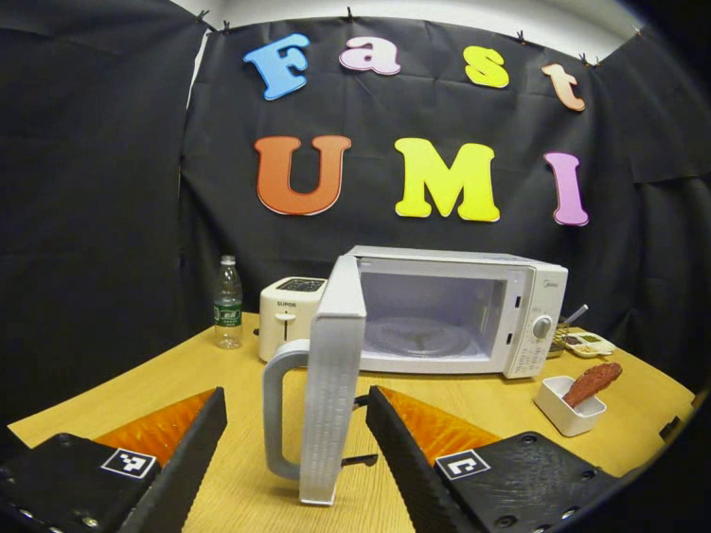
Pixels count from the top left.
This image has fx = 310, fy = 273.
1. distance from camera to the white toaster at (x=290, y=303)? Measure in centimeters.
50.4 cm
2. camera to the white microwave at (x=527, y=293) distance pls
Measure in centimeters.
45.3 cm
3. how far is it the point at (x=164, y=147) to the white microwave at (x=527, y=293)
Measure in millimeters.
1024 mm
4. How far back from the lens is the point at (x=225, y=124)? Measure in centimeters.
84.4 cm
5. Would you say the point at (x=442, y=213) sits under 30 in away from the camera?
nope
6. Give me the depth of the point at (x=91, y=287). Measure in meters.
0.567 m
